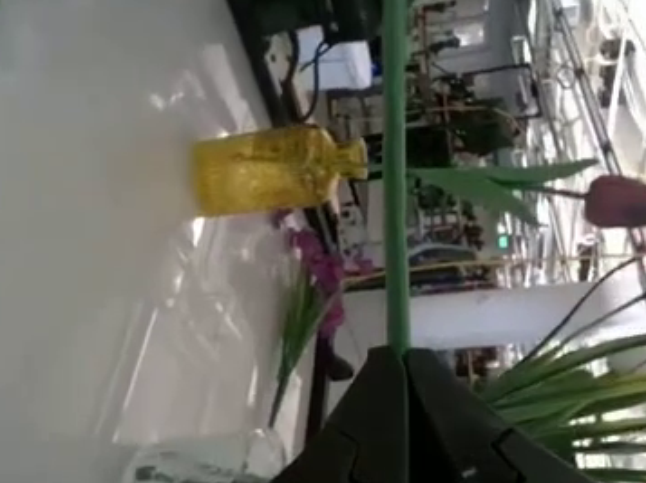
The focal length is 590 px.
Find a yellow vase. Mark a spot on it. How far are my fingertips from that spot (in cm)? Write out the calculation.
Where the fingertips would meet: pixel (402, 378), depth ≈ 10.9 cm
Yellow vase: pixel (272, 169), depth ≈ 44.5 cm
Forward = object depth − fingertip depth = 44.5 − 10.9 = 33.6 cm
Right of the fingertips ≈ -6.6 cm
Down from the fingertips ≈ -10.1 cm
Total distance = √(forward² + right² + down²) = √(33.6² + (-6.6)² + (-10.1)²) = 35.7 cm
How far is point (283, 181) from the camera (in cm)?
44.7
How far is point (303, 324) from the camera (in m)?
0.63
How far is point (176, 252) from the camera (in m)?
0.42
